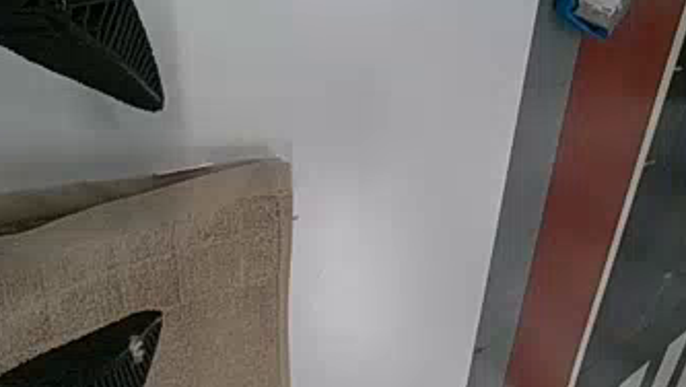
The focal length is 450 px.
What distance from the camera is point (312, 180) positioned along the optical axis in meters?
0.260

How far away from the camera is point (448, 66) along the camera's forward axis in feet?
0.960

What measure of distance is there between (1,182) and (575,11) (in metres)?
1.831

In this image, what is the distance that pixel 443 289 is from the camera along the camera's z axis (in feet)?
1.224

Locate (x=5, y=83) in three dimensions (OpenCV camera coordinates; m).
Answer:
(-0.127, -0.041, 0.165)

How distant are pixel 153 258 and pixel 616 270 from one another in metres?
3.236

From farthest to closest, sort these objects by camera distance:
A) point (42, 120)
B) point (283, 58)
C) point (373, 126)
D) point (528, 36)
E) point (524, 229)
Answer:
point (524, 229)
point (528, 36)
point (373, 126)
point (283, 58)
point (42, 120)

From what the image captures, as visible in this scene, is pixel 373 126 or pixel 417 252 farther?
pixel 417 252

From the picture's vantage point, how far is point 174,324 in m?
0.238

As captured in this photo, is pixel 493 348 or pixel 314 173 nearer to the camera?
pixel 314 173

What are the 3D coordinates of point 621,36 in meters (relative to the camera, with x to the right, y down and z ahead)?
(1.206, -0.684, 1.971)

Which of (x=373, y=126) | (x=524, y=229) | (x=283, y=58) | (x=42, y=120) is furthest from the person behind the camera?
(x=524, y=229)

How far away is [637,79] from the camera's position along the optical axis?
7.197 feet

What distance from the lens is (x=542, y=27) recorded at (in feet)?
5.359

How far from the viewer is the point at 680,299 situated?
12.895 feet

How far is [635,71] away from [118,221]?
8.277 feet

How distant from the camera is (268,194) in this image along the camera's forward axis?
247 millimetres

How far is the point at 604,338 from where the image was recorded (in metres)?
3.132

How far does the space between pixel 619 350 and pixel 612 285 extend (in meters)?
0.906

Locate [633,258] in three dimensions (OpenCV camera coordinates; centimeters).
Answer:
(191.4, 42.9, 294.5)

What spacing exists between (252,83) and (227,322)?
0.137 m

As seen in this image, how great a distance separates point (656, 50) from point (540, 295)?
1.333 metres

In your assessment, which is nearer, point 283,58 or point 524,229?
point 283,58
